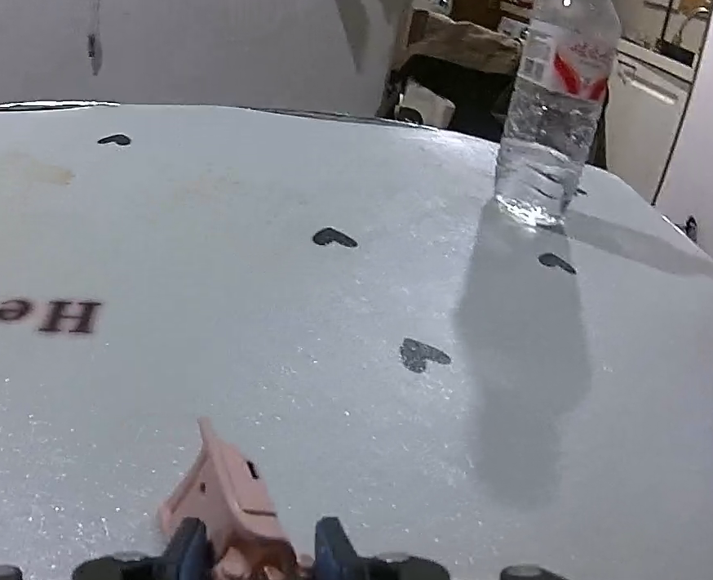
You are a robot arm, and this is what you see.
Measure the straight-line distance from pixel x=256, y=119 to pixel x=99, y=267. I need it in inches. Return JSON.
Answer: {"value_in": 11.9}
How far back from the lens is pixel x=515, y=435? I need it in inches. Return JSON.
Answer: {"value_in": 9.5}
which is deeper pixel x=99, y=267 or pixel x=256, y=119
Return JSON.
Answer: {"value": "pixel x=256, y=119"}
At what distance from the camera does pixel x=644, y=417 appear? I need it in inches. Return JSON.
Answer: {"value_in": 10.7}
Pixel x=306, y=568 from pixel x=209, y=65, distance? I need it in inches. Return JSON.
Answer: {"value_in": 44.2}
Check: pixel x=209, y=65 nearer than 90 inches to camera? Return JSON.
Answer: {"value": true}
